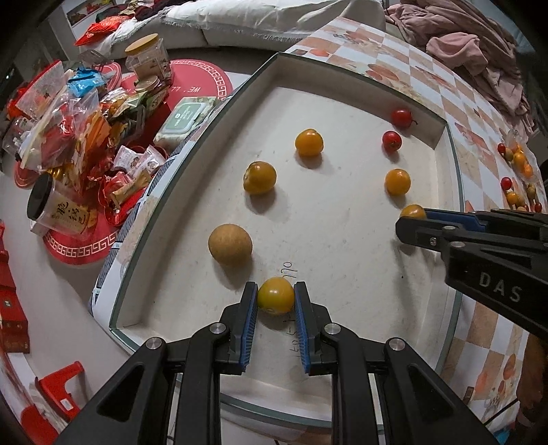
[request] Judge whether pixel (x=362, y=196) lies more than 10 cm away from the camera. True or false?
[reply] true
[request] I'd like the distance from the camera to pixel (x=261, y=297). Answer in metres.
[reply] 0.113
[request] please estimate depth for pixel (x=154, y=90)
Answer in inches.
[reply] 15.8
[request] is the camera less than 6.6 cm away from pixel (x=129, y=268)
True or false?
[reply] false
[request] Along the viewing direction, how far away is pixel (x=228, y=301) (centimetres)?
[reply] 12.8
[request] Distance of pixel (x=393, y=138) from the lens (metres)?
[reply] 0.157
